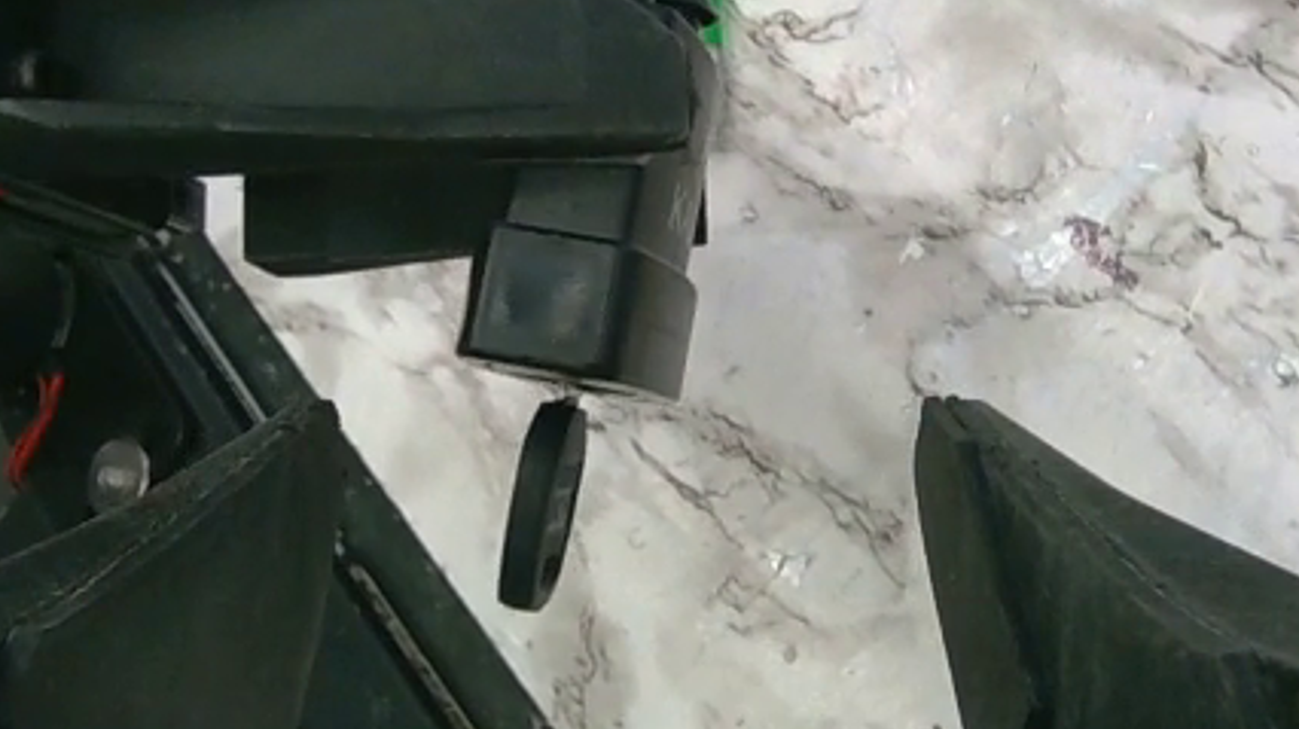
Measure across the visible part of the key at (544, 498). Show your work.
Physical size ≈ 2.7 cm
Edges: (522, 607), (564, 401)
Size in the image = sqrt((564 - 522)^2 + (607 - 401)^2) = 210 px
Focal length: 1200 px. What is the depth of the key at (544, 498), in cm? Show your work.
Distance from the camera = focal length * physical size / size in the image = 1200 * 2.7 / 210 = 15.4 cm
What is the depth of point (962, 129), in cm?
34.2
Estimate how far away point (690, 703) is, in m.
0.34
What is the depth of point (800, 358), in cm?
34.7
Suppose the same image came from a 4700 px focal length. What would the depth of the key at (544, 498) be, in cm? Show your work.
Distance from the camera = focal length * physical size / size in the image = 4700 * 2.7 / 210 = 60.4 cm
